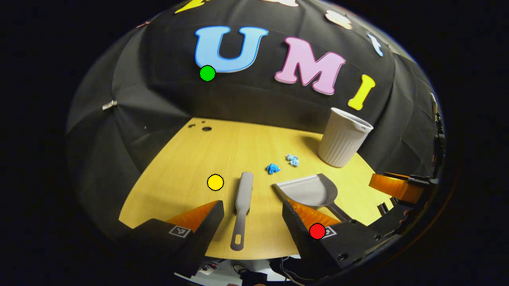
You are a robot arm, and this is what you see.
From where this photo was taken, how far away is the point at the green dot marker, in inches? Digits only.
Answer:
19.4
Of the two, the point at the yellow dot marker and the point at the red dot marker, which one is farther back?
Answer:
point at the yellow dot marker
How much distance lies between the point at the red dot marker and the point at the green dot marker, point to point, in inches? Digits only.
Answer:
27.3
